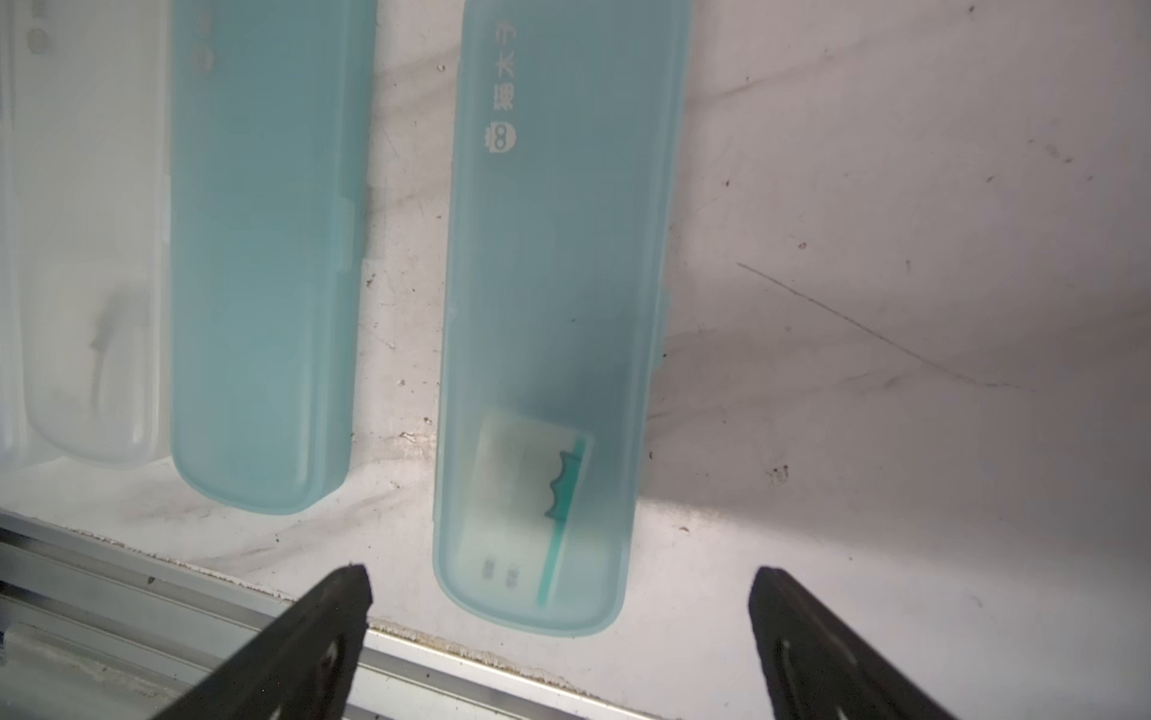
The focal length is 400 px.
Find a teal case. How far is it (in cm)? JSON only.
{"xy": [569, 103], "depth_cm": 13.3}
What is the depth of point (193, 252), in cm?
16.3
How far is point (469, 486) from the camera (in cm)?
15.3
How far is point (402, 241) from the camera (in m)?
0.16
